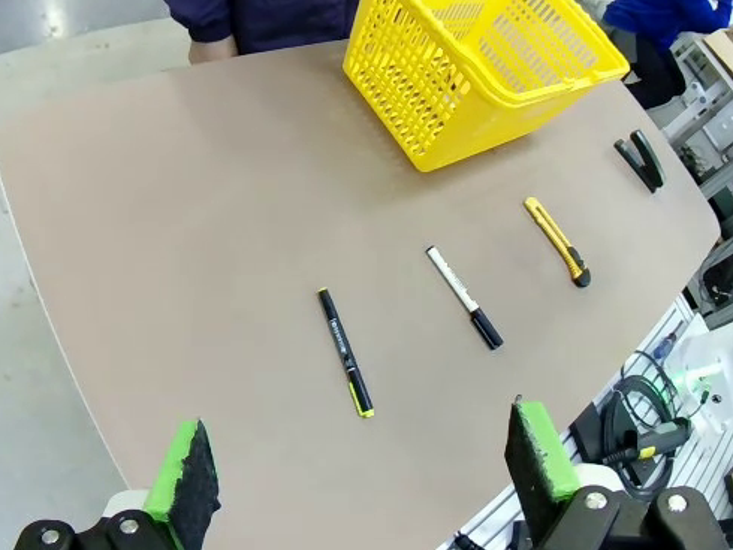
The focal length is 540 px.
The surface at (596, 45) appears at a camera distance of 0.690 meters.
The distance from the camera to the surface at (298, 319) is 0.519 meters.
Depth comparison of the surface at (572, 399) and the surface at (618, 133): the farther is the surface at (618, 133).
